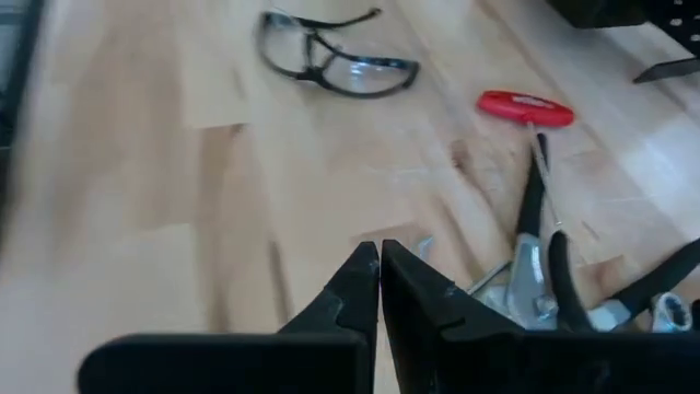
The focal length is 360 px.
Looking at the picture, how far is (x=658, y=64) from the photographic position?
0.339 meters

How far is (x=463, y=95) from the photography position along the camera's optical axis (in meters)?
0.297

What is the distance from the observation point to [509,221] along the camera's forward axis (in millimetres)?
232

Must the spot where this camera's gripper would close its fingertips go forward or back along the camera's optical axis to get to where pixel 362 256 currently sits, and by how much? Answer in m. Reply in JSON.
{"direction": "back", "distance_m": 0.021}

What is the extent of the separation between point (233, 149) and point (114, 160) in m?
0.073

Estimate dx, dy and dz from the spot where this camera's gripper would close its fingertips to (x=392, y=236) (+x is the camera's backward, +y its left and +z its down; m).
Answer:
(-0.106, -0.016, 0.007)

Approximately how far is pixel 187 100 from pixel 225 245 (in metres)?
0.123

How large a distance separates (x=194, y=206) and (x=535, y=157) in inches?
9.47

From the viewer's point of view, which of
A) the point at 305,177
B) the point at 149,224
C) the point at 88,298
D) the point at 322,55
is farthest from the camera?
the point at 322,55

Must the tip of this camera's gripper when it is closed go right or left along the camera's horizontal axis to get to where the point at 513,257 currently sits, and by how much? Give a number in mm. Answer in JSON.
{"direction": "right", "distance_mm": 91}

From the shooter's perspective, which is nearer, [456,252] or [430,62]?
[456,252]

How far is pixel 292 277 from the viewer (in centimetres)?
19.4

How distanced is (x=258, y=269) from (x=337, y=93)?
0.501ft

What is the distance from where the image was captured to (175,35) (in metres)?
0.294

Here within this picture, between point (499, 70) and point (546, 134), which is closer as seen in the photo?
point (546, 134)

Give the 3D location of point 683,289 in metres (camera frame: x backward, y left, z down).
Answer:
(-0.221, -0.210, 0.059)

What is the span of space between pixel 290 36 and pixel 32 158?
209mm

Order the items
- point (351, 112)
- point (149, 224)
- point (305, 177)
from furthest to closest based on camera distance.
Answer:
point (351, 112) > point (305, 177) > point (149, 224)

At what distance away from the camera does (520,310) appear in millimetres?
192

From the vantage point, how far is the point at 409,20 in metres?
0.350

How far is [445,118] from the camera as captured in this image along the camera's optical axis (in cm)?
27.8

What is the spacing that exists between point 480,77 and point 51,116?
0.330 m

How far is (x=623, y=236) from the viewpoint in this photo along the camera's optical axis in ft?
0.778

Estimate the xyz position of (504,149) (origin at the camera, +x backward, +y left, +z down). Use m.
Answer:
(-0.268, -0.119, -0.035)

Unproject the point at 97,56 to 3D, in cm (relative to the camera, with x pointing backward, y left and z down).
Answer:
(-27.0, 19.3, -10.7)

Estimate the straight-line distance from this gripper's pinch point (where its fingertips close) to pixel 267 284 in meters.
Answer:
0.102

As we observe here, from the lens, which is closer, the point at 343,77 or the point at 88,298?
the point at 88,298
